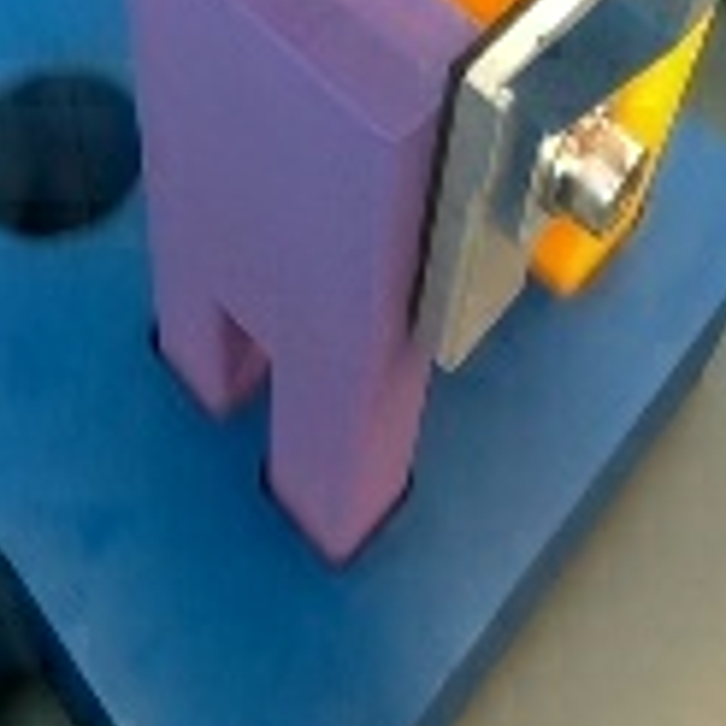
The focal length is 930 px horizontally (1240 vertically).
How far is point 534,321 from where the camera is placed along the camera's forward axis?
0.652ft

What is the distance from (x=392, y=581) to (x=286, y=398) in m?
0.031

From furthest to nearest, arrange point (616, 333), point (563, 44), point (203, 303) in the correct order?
1. point (616, 333)
2. point (203, 303)
3. point (563, 44)

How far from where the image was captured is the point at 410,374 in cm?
15.5

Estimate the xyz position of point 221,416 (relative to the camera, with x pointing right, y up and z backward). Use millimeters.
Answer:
(-28, -8, -178)

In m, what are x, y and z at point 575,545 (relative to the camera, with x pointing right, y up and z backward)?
(0.048, -0.031, -0.218)

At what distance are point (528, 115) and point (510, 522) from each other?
78 millimetres

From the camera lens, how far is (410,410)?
163 millimetres

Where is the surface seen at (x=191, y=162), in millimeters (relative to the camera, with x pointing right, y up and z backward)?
(-28, 25, -150)

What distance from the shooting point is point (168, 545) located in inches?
6.50

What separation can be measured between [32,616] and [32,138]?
100mm

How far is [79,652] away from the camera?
0.154m

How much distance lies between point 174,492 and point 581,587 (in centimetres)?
10.7

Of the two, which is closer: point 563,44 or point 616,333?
point 563,44

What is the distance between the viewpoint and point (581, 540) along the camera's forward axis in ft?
0.761

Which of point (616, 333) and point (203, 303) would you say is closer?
point (203, 303)

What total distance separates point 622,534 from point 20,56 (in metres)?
0.172

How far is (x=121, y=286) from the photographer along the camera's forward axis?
0.622 ft

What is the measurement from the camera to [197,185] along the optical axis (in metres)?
0.153

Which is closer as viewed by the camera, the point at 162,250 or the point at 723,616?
the point at 162,250

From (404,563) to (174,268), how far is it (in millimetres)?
59

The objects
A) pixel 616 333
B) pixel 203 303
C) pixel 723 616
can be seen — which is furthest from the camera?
pixel 723 616

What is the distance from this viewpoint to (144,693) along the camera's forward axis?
15.3 centimetres
